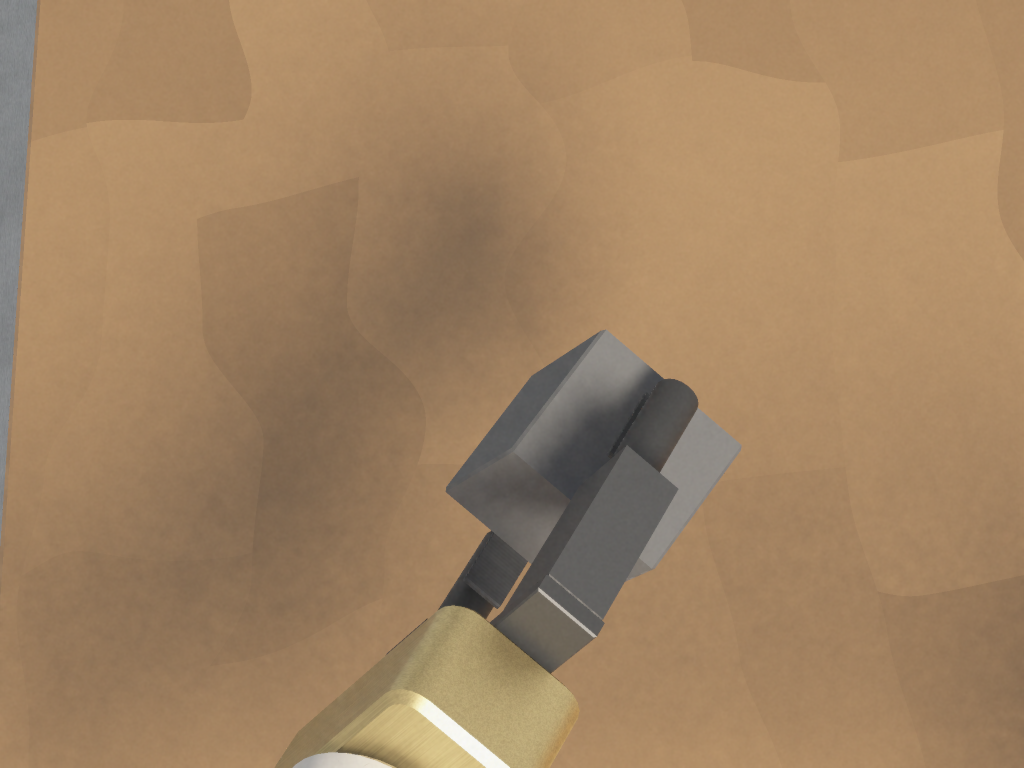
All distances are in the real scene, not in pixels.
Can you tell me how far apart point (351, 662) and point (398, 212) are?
0.192m

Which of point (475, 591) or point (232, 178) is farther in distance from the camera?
point (232, 178)

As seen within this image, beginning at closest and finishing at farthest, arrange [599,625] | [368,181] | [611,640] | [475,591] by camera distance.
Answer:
[599,625], [475,591], [611,640], [368,181]

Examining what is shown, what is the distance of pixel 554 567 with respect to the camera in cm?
78.6

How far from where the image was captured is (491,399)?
1.112 metres

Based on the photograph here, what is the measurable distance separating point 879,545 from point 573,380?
0.213 metres

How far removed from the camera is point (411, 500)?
109.0 cm

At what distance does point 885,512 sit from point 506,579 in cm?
19.2

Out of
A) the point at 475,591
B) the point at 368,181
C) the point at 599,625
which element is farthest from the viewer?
the point at 368,181

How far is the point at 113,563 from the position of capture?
1094 millimetres

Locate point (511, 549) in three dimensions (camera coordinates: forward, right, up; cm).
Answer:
(91.4, 0.0, -4.6)

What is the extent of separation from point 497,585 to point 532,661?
11.5 centimetres

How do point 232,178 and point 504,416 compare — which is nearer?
point 504,416

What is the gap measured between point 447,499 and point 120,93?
0.794 feet

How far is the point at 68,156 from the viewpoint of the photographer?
47.92 inches

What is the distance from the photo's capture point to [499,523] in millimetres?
905

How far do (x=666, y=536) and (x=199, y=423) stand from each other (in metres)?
0.299

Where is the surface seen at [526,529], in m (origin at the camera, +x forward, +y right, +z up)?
(0.896, 0.004, -0.040)

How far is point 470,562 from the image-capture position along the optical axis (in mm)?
912

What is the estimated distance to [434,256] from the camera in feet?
3.793

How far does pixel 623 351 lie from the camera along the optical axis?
87.4 cm

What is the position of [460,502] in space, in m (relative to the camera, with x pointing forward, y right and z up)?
(0.911, -0.014, -0.033)
